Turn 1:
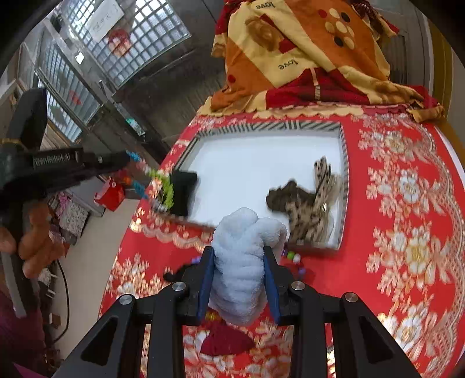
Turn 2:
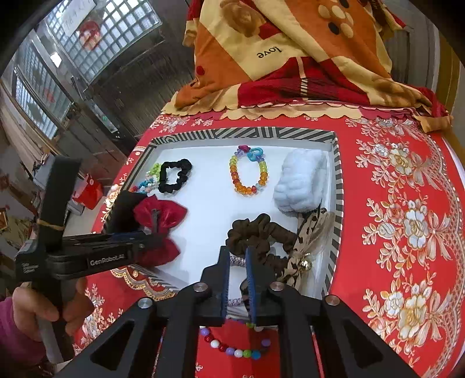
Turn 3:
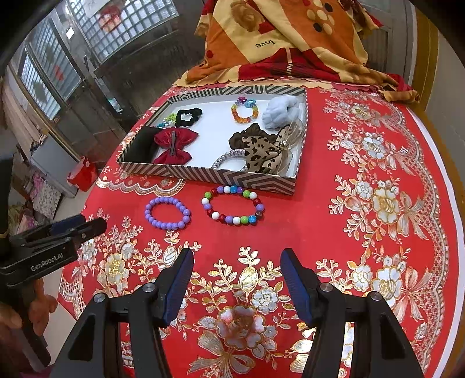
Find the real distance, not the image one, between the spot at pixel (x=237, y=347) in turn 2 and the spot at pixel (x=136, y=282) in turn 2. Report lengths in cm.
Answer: 16.9 cm
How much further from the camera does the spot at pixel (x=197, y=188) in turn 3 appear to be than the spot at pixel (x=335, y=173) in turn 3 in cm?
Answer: 3.9 cm
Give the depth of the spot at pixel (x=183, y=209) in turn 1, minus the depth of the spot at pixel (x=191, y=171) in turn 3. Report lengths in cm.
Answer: 7.8 cm
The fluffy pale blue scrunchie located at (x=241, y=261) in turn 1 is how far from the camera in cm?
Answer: 10.9 cm
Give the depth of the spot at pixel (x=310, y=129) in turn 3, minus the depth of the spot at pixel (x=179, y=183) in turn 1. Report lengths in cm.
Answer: -6.4 cm
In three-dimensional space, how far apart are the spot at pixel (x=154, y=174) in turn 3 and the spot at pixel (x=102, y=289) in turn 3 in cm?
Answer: 21.7 cm
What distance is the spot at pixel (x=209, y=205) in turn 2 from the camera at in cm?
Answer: 23.8 cm
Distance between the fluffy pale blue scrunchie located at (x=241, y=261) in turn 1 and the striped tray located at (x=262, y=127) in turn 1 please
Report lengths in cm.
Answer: 30.5 cm
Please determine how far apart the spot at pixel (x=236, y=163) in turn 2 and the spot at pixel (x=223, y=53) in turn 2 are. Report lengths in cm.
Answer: 31.6 cm
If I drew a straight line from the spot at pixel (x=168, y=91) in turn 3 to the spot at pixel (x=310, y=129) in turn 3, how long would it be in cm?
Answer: 48.1 cm
